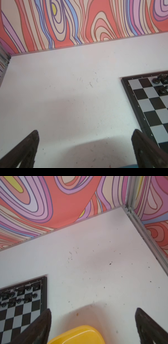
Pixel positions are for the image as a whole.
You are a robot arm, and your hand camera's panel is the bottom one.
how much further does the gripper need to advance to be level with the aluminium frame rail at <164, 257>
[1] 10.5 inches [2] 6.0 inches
[1]
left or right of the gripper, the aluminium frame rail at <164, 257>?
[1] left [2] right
[2]
